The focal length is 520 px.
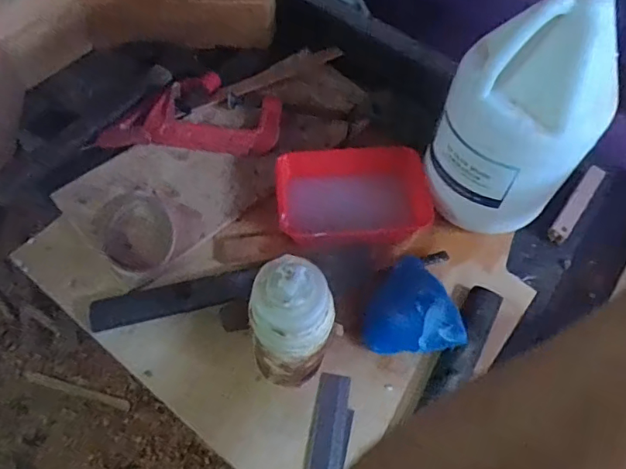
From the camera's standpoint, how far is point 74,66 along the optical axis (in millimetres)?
837

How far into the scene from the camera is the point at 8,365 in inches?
50.25

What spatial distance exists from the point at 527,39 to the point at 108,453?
1261 millimetres

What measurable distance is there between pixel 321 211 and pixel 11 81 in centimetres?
46.4

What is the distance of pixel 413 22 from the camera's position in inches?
52.61

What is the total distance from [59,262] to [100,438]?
33.53 inches

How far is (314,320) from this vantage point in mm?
393

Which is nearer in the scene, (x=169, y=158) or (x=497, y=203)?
(x=497, y=203)

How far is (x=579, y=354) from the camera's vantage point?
0.680ft

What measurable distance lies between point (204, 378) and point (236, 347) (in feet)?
0.14

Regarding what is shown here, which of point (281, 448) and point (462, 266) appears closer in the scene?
point (281, 448)

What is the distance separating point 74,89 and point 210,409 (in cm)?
56.4

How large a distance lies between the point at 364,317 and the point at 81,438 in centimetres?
100.1

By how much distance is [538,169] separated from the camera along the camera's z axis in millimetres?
498

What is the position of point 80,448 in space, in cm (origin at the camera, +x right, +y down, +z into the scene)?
(-55.5, 51.0, 124.1)

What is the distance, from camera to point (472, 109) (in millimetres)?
502

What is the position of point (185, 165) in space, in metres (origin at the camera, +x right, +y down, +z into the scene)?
(-0.159, -0.086, 0.649)

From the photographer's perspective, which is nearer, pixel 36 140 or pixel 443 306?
pixel 443 306

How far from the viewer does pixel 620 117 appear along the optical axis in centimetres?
107.9

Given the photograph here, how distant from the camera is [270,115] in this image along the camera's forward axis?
0.67m

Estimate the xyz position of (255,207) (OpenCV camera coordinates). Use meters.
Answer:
(-0.071, -0.033, 0.638)

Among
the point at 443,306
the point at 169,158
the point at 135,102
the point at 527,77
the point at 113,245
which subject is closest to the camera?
the point at 527,77

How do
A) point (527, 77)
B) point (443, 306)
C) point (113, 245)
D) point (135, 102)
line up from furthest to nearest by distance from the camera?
1. point (135, 102)
2. point (113, 245)
3. point (443, 306)
4. point (527, 77)
